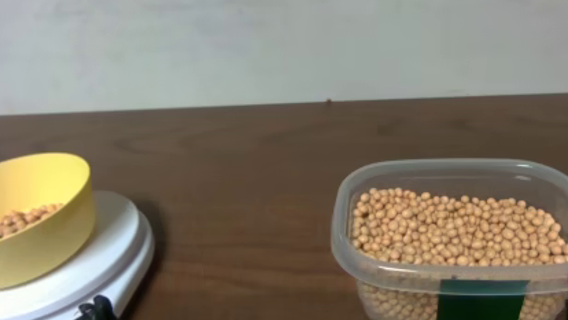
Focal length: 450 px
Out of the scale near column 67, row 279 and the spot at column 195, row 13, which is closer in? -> The scale near column 67, row 279
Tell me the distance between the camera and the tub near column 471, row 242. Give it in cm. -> 28.6 cm
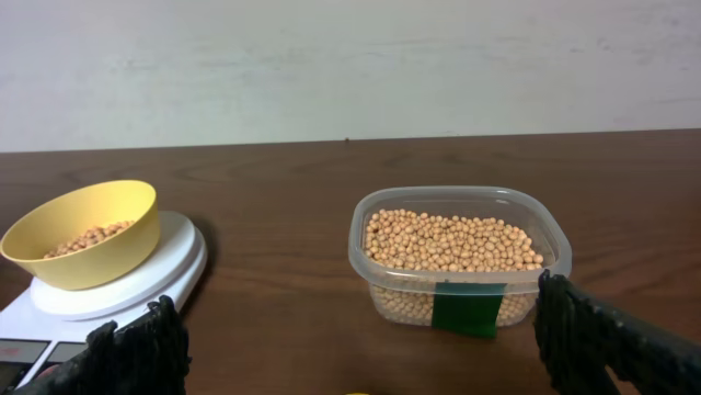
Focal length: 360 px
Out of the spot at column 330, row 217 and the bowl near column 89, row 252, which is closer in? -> The bowl near column 89, row 252
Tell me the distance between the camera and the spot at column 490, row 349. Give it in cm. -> 26.8 cm
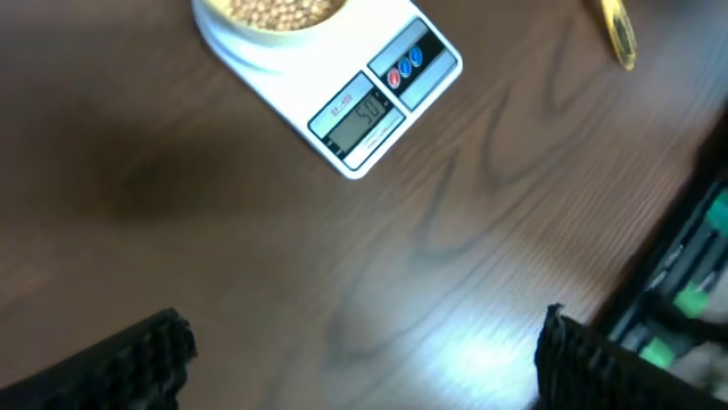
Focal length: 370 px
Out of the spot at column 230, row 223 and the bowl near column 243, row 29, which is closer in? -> The bowl near column 243, row 29
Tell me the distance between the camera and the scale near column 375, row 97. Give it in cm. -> 31.3 cm
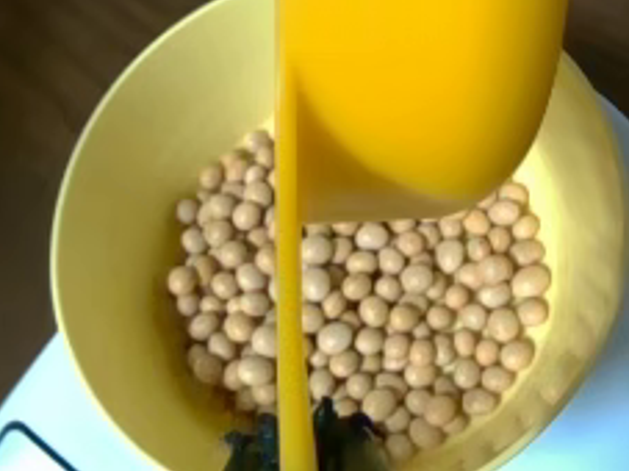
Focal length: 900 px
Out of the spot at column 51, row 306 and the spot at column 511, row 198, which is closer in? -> The spot at column 511, row 198
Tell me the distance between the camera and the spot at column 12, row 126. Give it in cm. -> 30.9 cm
